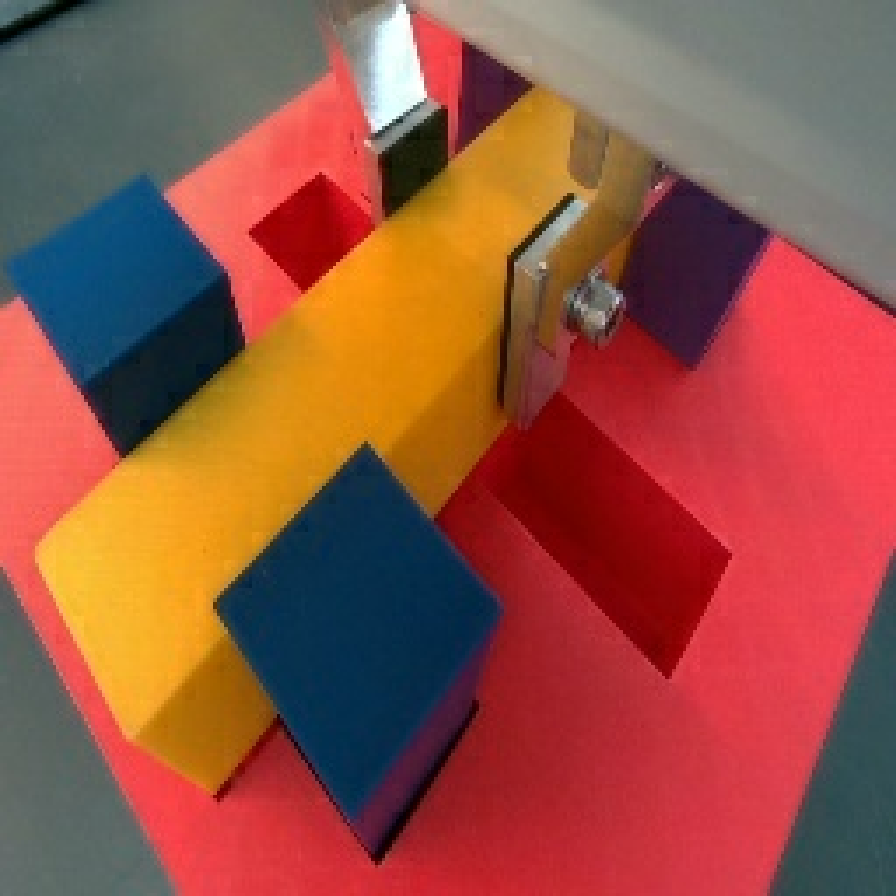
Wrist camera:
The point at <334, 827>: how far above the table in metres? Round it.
Its height is 0.05 m.

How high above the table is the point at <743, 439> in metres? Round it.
Its height is 0.05 m.

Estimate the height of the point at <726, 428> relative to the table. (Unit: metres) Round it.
It's 0.05 m up.

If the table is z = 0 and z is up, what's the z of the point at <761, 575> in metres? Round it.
Its height is 0.05 m.

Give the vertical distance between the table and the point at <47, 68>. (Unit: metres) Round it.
It's 0.00 m up.

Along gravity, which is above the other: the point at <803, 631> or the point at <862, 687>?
The point at <803, 631> is higher.

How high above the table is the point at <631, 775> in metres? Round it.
Its height is 0.05 m.

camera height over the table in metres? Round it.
The camera is at 0.19 m.

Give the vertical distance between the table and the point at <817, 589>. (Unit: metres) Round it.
Its height is 0.05 m.

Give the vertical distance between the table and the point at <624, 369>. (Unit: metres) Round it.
It's 0.05 m up.

